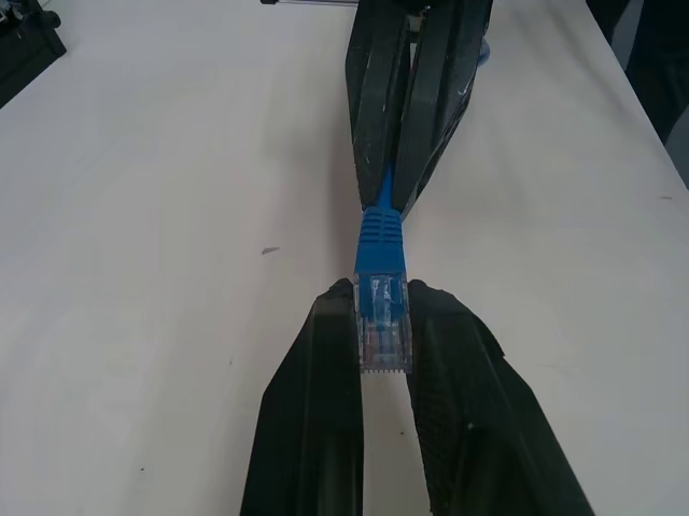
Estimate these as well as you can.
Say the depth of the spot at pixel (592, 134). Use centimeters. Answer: 20.0 cm
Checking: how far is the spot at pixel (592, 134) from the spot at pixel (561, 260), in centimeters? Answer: 8.4 cm
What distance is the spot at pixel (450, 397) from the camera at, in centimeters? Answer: 6.3 cm
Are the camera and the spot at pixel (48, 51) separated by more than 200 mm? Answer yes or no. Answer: Yes
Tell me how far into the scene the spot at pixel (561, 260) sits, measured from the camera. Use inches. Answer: 6.1 in
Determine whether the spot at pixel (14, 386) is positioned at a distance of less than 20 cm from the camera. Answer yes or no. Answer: Yes
